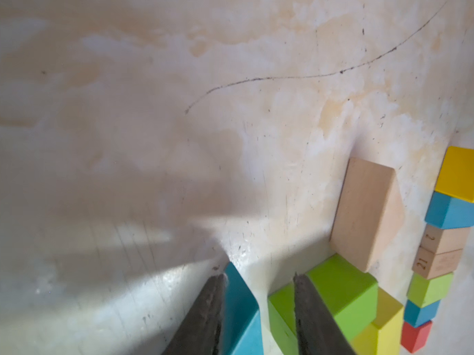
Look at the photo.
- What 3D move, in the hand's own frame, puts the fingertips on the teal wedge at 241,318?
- 0.5 cm left, then 0.8 cm down, then 0.6 cm back
